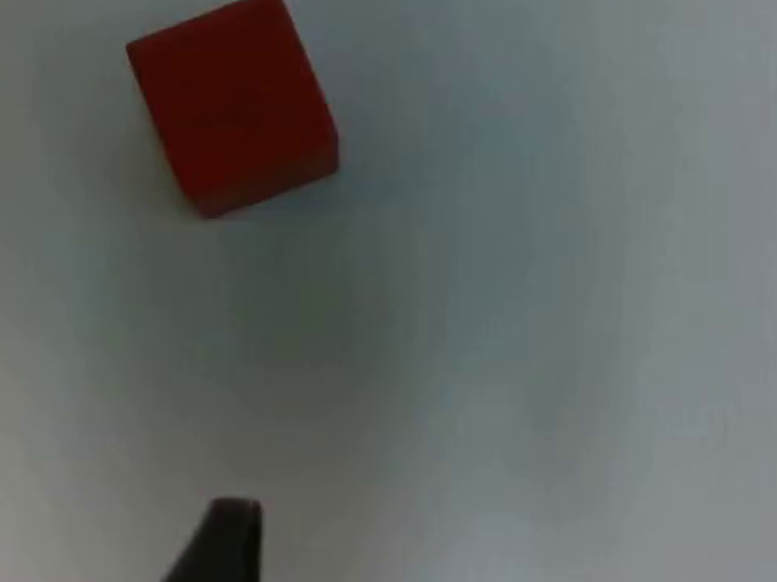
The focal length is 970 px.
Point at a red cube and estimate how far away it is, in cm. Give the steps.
Position in the image: (233, 98)
Opposite edges: (202, 16), (271, 194)
Size in the image = √((271 − 202)² + (194 − 16)²) = 191 px
Real size ≈ 5.7 cm
Depth = focal length × real size / size in the image = 970 × 5.7 / 191 = 28.9 cm
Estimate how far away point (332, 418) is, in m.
0.32
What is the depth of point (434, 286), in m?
0.32
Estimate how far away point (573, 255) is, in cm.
31.6
